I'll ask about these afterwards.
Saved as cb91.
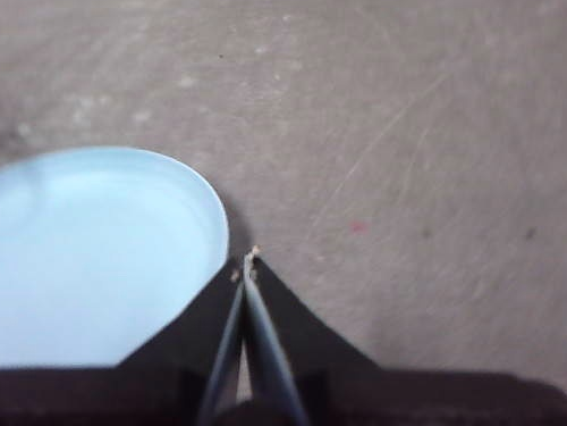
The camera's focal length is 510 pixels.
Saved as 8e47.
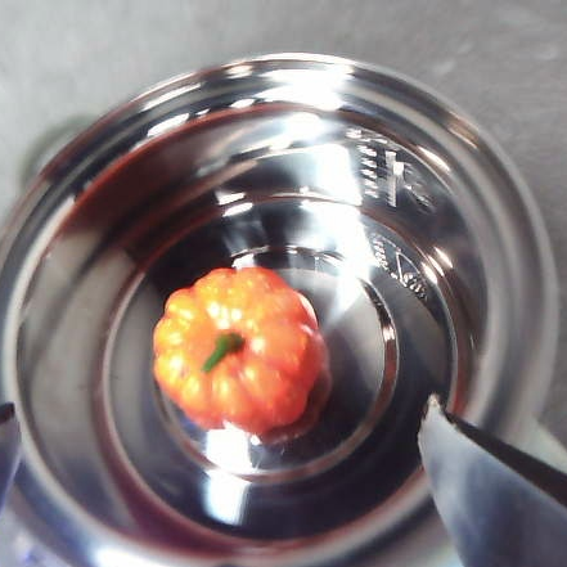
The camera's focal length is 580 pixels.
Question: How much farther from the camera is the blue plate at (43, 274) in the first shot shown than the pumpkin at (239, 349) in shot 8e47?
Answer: 4.6 centimeters.

